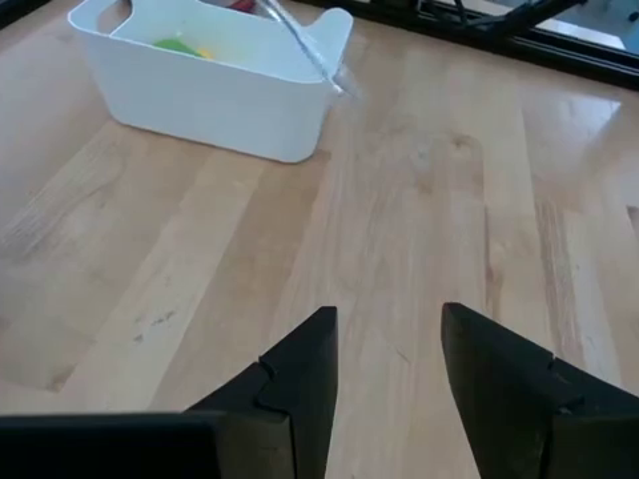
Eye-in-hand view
Input: How far is the white tub at (205, 99) from where the picture was taken?
Output: 13.1 inches
Input: The point at (21, 395) or the point at (29, 222), farther from camera?
Output: The point at (29, 222)
Input: Check: the point at (609, 200) nearer than 7 inches to camera?
Output: Nope
Input: What's the distance to the point at (510, 224) from the camera position?
Output: 13.9 inches
Input: Measure the white tub at (205, 99) to the point at (192, 65), straight line.
Output: 1.1 inches
Input: So is the point at (261, 31) further from the camera than 10 inches, would you say?
Output: Yep
